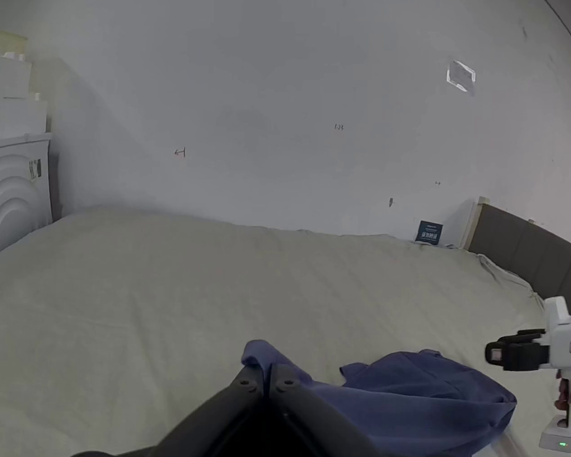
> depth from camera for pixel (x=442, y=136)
1125 millimeters
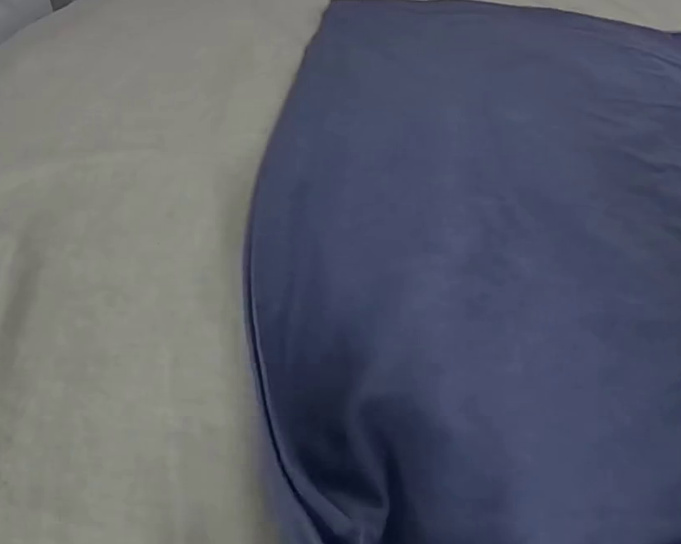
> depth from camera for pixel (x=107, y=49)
422 millimeters
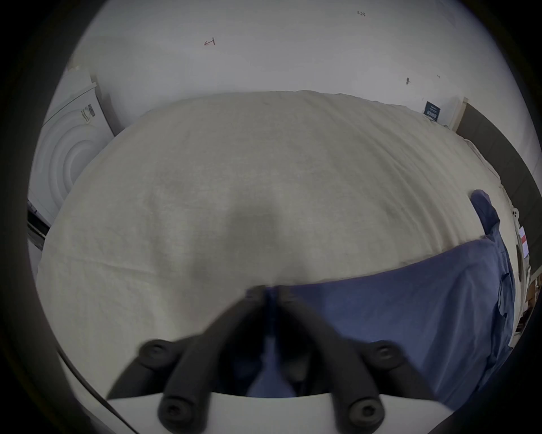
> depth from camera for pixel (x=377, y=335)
82 millimeters
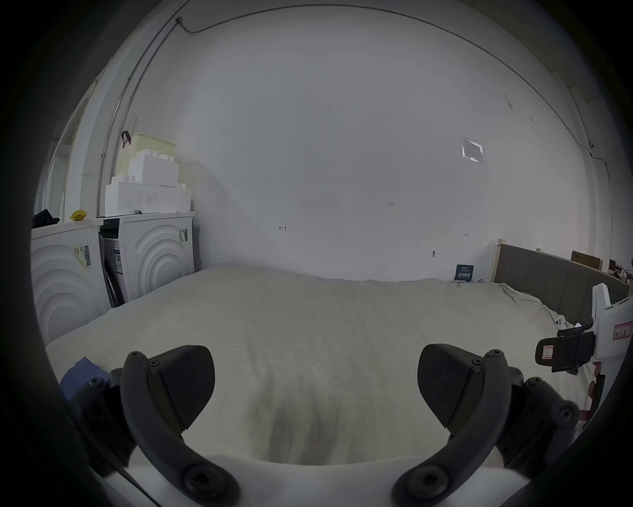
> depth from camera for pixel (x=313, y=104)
943 millimeters
